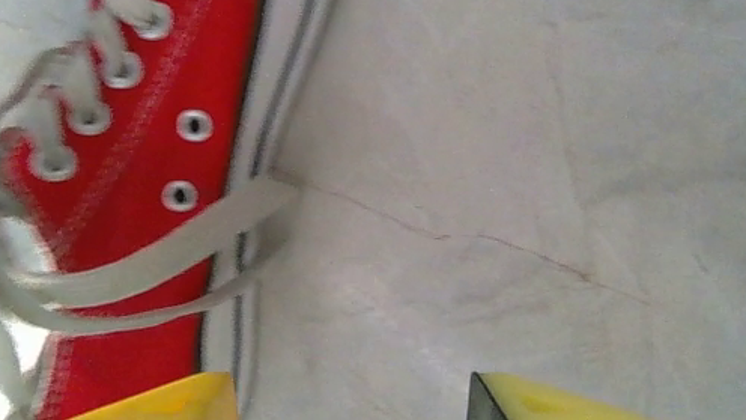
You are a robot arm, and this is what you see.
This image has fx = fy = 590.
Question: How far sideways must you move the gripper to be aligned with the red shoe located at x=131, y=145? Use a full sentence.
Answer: The lateral move that lines the hand up with the red shoe located at x=131, y=145 is 0.058 meters left.

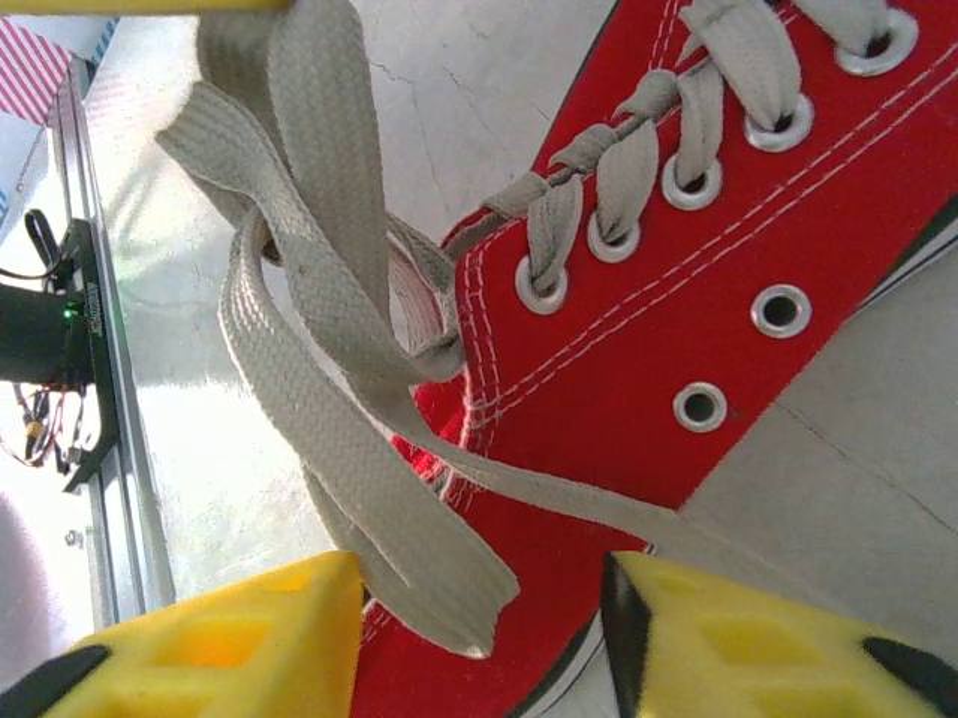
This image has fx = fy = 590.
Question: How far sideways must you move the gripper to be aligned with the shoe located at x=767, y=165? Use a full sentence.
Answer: The lateral move that lines the hand up with the shoe located at x=767, y=165 is 0.044 meters right.

